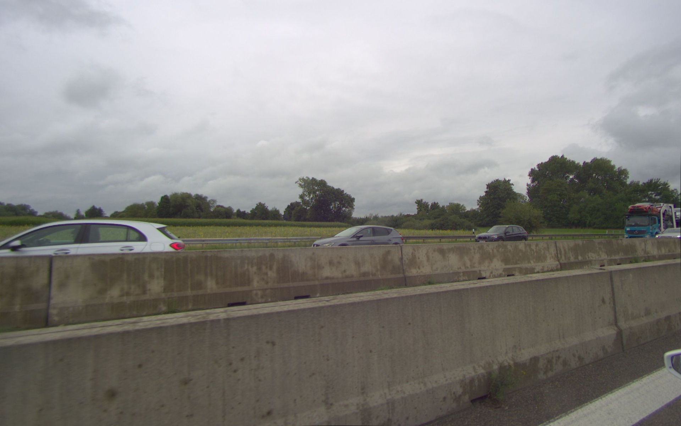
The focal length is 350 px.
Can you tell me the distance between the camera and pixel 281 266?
6.28 meters

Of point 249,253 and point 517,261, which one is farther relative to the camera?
point 517,261

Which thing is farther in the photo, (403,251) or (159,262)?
(403,251)

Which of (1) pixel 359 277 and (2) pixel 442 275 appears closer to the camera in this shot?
(1) pixel 359 277

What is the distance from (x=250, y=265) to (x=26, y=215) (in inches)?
3928

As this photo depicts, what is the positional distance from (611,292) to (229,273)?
536cm

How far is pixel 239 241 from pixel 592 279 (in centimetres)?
638

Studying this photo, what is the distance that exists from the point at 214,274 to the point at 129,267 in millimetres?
1185

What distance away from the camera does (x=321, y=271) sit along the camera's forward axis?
6606mm

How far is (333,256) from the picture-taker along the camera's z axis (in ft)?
22.4

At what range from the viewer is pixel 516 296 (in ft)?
10.8

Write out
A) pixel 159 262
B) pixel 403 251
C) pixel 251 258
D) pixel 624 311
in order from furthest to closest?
pixel 403 251
pixel 251 258
pixel 159 262
pixel 624 311

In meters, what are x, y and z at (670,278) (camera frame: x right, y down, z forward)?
(4.73, 0.87, 5.05)

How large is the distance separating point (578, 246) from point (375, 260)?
812 centimetres

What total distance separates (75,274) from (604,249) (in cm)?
1470

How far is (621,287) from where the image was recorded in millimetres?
4314

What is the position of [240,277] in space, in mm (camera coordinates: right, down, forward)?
(-1715, 993, 5836)

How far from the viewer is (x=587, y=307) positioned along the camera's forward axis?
153 inches

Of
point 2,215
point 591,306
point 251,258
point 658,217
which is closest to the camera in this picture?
point 591,306

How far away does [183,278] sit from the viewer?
5426 millimetres

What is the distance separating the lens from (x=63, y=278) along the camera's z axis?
4.70m

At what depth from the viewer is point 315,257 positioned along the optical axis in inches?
259

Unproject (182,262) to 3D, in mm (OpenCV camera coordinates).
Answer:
(-2525, 707, 5480)
